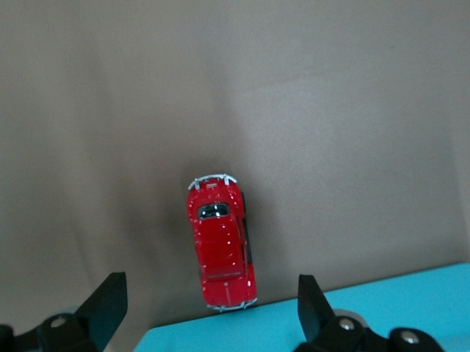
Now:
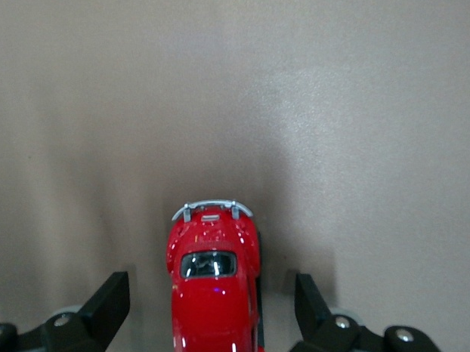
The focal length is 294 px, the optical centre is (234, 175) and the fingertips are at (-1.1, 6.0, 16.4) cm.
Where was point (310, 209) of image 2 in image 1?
[273, 175]
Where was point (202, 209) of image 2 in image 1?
[206, 181]
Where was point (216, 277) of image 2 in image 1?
[218, 217]
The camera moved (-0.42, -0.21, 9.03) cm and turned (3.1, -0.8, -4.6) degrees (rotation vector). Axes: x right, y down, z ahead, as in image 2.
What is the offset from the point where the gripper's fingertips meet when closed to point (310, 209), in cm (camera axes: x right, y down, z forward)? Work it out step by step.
Match in image 1: (273, 175)
Lens distortion: small
Corrected for the turn = (273, 175) rotated by (-3.1, 0.8, 4.6) degrees = (276, 194)
Parallax in x = 276 - 310 = -34 px
Pixels from centre = 276 - 234 = 42 px
Depth = (focal length * move right - pixels from centre * move ahead) / parallax = (294 * (-0.42) - 42 * 9.03) / (-34) = (-123.48 - 379.26) / (-34) = -502.74 / (-34) = 14.8 cm
Right of the camera = (x - centre x) * depth / focal length = (310 - 234) * 14.8 / 294 = 3.8 cm
Down from the camera = (y - centre y) * depth / focal length = (209 - 175) * 14.8 / 294 = 1.7 cm
Offset = (right, down, depth) - fingertips = (3.8, 1.7, 14.8) - (-1.1, 6.0, 16.4) = (4.9, -4.3, -1.6) cm
If I closed now, would that point be between the fingertips? no
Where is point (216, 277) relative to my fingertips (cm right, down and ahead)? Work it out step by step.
Match in image 1: (218, 217)
Lens distortion: small
Corrected for the turn = (218, 217) rotated by (-3.1, 0.8, 4.6) degrees = (218, 232)
Parallax in y = 232 - 277 = -45 px
Pixels from centre = 232 - 175 = 57 px
Depth = (focal length * move down - pixels from centre * move ahead) / parallax = (294 * (-0.21) - 57 * 9.03) / (-45) = (-61.74 - 514.71) / (-45) = -576.45 / (-45) = 12.8 cm
Right of the camera = (x - centre x) * depth / focal length = (216 - 234) * 12.8 / 294 = -0.8 cm
Down from the camera = (y - centre y) * depth / focal length = (277 - 175) * 12.8 / 294 = 4.4 cm
Offset = (right, down, depth) - fingertips = (-0.8, 4.4, 12.8) - (-1.1, 6.0, 16.4) = (0.3, -1.6, -3.6) cm
If I closed now, would that point be between the fingertips? no
